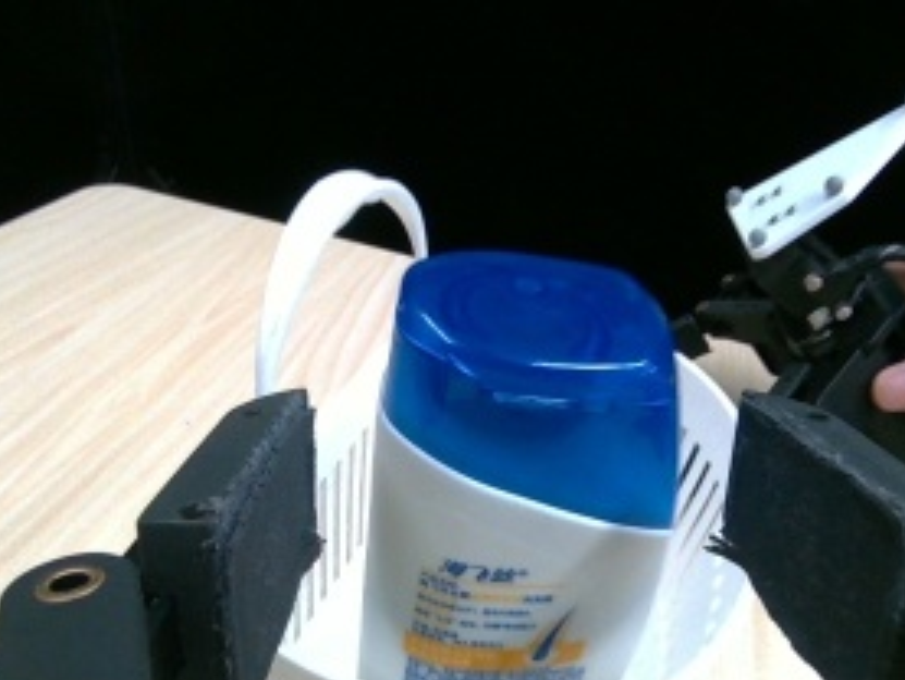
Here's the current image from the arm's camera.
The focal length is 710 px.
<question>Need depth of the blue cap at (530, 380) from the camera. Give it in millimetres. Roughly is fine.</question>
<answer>About 99 millimetres</answer>
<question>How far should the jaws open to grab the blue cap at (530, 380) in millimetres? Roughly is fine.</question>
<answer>About 43 millimetres</answer>
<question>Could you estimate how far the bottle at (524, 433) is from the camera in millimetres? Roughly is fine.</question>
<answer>About 102 millimetres</answer>
